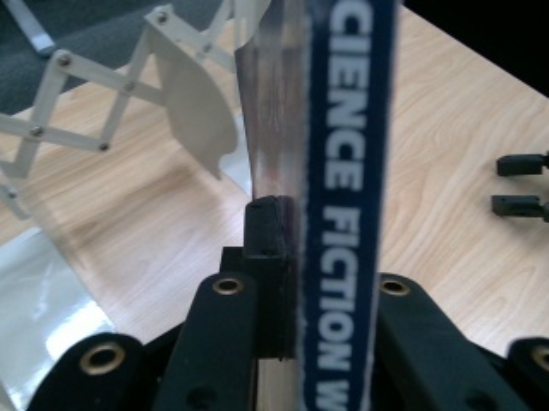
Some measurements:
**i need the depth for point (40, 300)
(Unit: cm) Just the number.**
29.7

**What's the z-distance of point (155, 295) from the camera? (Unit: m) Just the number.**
0.312

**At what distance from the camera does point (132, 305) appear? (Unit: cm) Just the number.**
30.6

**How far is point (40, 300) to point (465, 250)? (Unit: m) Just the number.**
0.385

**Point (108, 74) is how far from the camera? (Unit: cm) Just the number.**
27.1

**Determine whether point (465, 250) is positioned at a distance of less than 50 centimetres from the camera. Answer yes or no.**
yes

